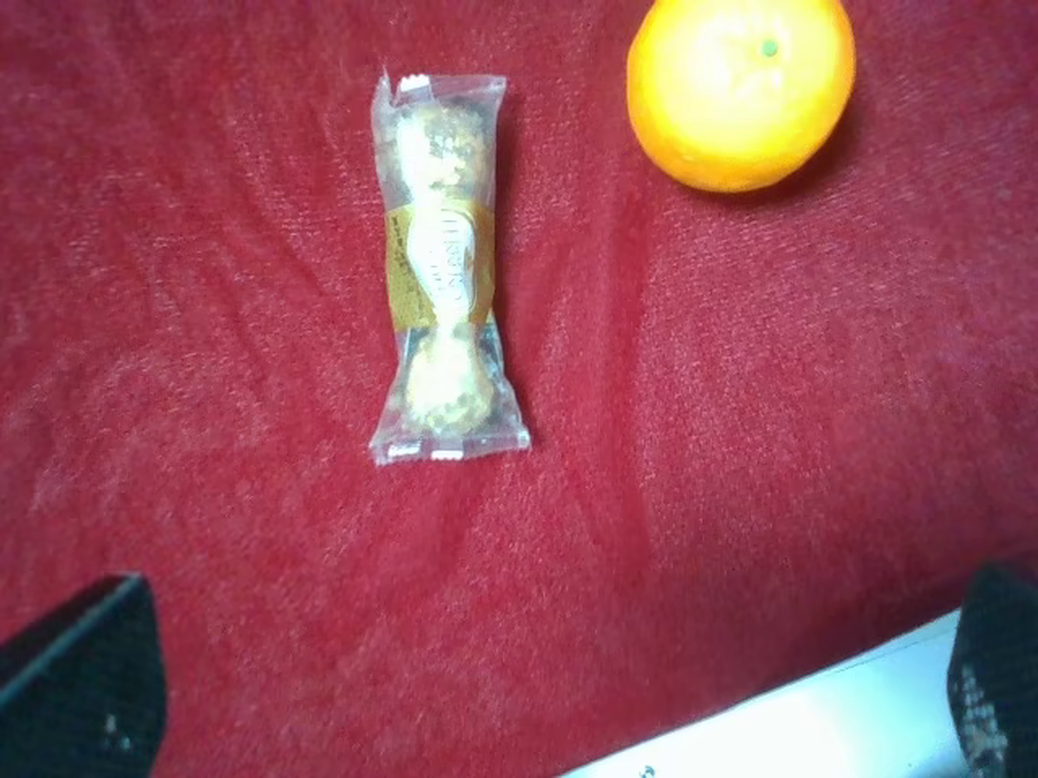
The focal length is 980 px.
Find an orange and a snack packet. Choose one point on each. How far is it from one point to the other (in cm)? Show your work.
Orange: at (742, 85), depth ≈ 31.3 cm
Snack packet: at (441, 268), depth ≈ 32.8 cm
Gap across the image ≈ 11.1 cm
Depth gap = 32.8 − 31.3 = 1.5 cm
Straight-line distance = √(gap across the image² + depth gap²) = √(11.1² + 1.5²) = 11.2 cm
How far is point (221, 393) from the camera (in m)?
0.361
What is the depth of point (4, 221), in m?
0.352
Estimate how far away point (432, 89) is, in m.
0.340
